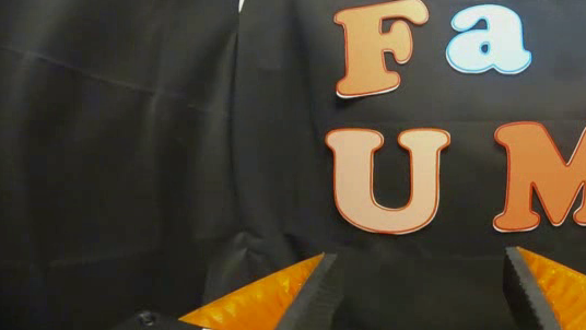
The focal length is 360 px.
(1) What's the depth of pixel (493,192) in this frame, in cm? Number only.
Solution: 75.7
(2) What's the camera's distance to pixel (563,10), in cm? Number only.
Solution: 67.1
(3) Which is nearest the camera out of pixel (561,39) and pixel (529,277)?
Solution: pixel (529,277)
(4) How far is pixel (461,198) from where the picture was taken, in cm? Number only.
Solution: 79.5
(5) Please estimate how far pixel (493,192) lies from pixel (461,198). Give it in cm. Number only.
Solution: 8.2
(6) More than 100 centimetres between the camera and pixel (476,176)?
Solution: Nope.
